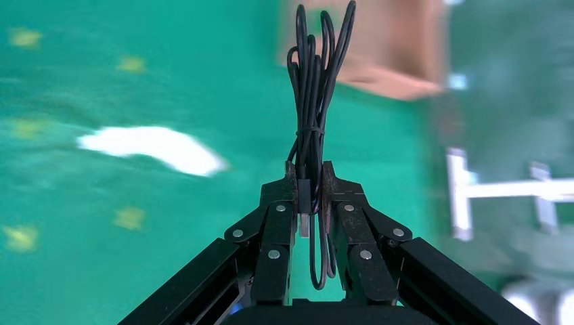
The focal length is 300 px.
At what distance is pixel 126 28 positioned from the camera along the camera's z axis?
0.25 metres

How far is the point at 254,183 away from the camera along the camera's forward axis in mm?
280

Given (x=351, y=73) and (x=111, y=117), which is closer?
(x=111, y=117)

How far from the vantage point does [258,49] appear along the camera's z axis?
0.31 meters

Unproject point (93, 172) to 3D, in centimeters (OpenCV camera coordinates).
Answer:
(-14.8, 0.5, 22.2)

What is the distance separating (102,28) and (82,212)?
0.15m

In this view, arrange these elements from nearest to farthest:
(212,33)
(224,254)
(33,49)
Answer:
(224,254)
(33,49)
(212,33)

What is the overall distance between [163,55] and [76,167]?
0.12 meters

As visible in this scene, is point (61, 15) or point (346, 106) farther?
point (346, 106)

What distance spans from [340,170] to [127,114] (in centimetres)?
21.3

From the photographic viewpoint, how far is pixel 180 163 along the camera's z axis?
25.3cm

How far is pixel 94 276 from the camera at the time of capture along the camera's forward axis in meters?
0.21

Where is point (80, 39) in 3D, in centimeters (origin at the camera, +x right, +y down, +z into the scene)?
(-16.4, -9.9, 23.0)

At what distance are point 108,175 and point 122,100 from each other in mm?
62

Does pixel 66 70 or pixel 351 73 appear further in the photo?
pixel 351 73

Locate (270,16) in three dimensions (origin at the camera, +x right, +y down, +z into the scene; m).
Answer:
(-0.020, -0.163, 0.320)

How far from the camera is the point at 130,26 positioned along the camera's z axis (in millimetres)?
250

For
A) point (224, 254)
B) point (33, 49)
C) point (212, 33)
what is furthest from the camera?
point (212, 33)

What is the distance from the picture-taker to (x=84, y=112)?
0.23 m

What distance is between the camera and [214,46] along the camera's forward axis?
0.931 feet

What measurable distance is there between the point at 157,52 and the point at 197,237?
165 millimetres

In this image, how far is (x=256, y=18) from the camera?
312 mm

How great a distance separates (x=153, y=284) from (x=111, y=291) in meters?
0.03
